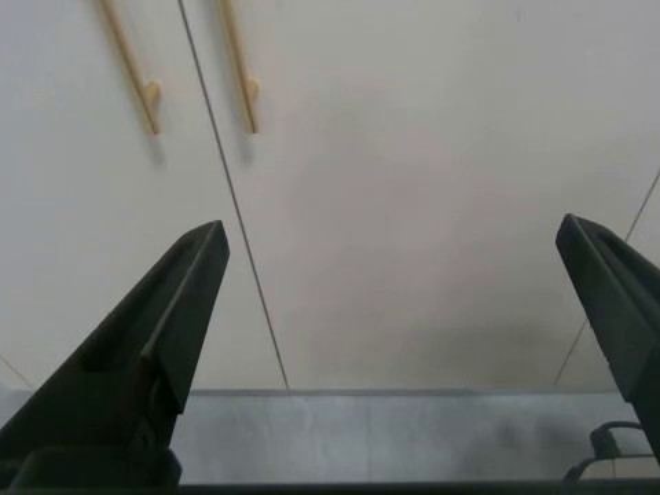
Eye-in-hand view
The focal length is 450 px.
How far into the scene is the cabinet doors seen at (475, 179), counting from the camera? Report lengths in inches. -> Approximately 15.8 inches.
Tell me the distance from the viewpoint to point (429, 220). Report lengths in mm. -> Approximately 440 millimetres.
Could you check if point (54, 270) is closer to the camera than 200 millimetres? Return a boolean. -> False
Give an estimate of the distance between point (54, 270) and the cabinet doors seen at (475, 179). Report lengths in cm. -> Approximately 47.4 centimetres.
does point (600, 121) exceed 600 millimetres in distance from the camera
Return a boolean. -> False
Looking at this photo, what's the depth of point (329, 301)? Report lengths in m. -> Approximately 0.543 metres.
